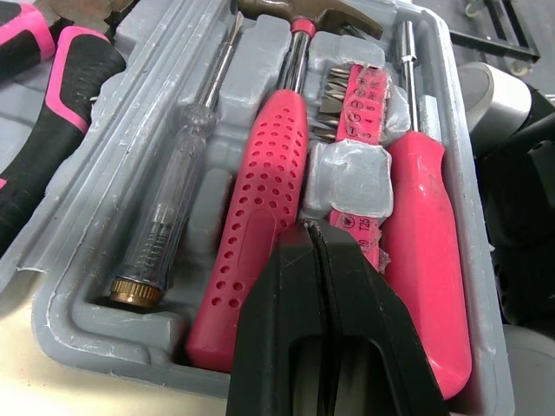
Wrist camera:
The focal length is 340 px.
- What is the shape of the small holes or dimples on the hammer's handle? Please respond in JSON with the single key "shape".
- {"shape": "round"}
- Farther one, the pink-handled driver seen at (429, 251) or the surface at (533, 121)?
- the surface at (533, 121)
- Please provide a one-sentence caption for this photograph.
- A black gripper is positioned over a grey plastic case holding a hammer, screwdrivers and other hand tools.
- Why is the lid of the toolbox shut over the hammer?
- It is not shut; the toolbox is open.
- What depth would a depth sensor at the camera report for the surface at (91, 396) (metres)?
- 0.080 m
